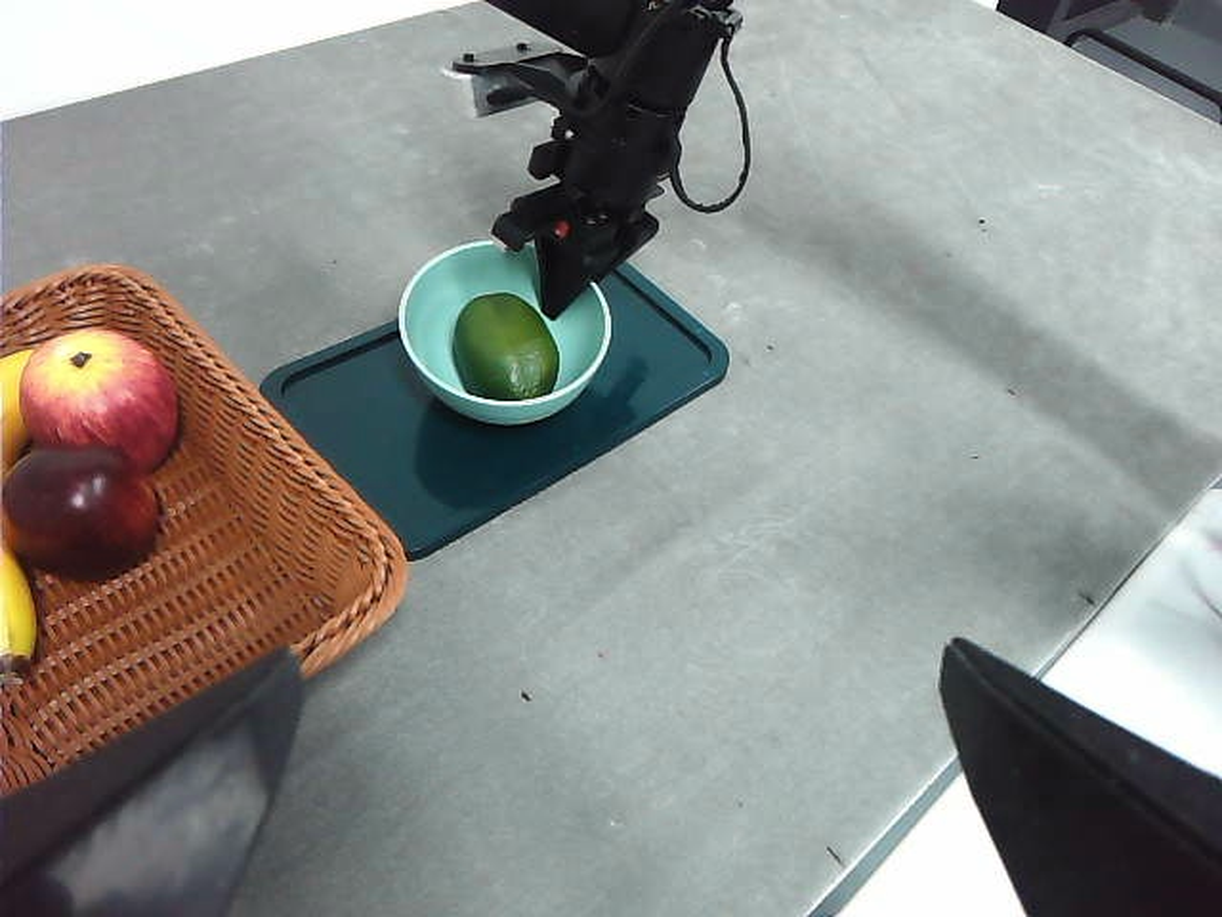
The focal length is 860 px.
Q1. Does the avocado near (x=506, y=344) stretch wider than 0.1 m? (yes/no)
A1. No.

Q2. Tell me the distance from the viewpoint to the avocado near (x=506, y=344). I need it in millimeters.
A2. Around 495 mm.

